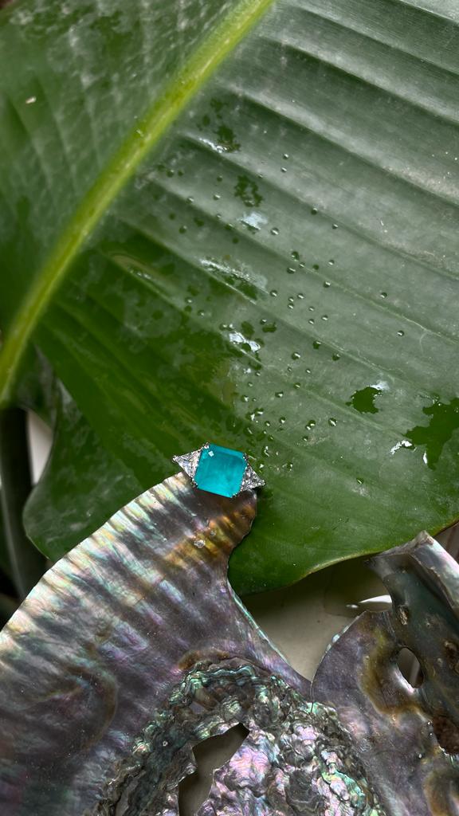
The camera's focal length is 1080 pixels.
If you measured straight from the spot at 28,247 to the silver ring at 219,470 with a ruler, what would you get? That's roughly 6.9 centimetres.
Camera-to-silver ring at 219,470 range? That's 21.5 centimetres.
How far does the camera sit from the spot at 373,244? It's roughly 21.3 centimetres from the lens.
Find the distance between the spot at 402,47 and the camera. Looks like 21.2 centimetres.
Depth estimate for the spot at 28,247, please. The camera is 24.0 centimetres from the spot at 28,247.
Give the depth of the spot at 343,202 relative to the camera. 21.5 centimetres or so.
